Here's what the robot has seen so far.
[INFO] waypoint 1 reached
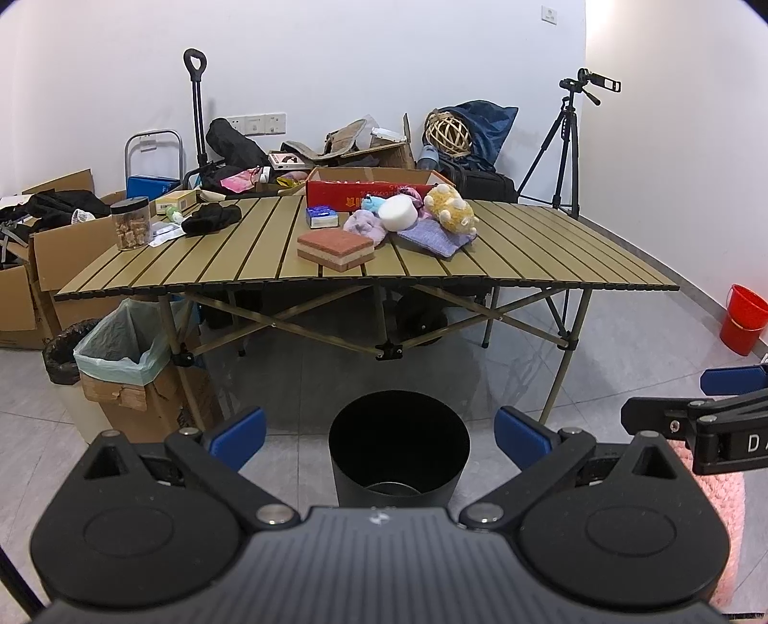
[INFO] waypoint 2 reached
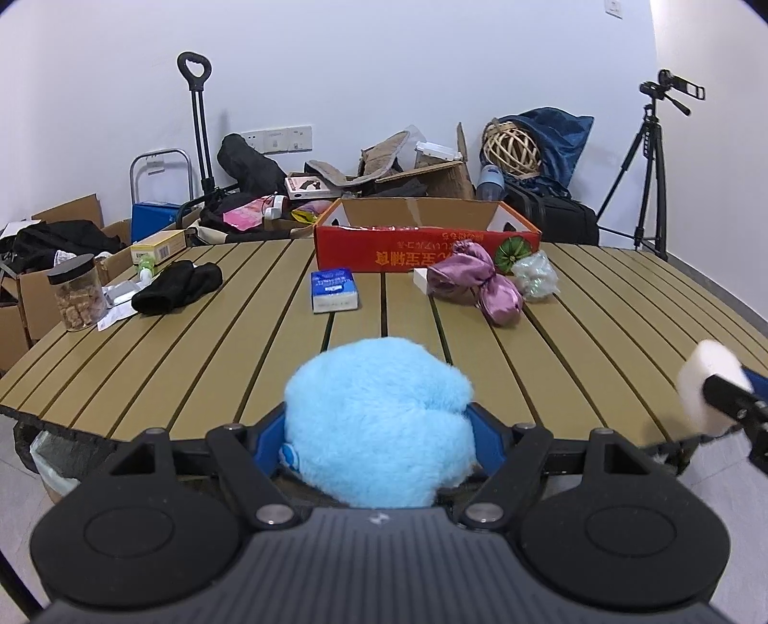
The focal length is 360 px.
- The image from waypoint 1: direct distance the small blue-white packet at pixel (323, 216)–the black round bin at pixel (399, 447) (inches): 19
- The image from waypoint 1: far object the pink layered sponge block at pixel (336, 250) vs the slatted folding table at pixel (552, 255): slatted folding table
